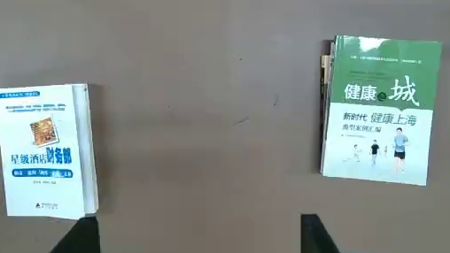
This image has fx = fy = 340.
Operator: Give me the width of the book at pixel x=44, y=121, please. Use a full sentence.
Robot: The estimated width of the book at pixel x=44, y=121 is 6.3 inches.
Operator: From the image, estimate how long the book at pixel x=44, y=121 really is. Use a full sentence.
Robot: The physical length of the book at pixel x=44, y=121 comes to roughly 9.2 inches.
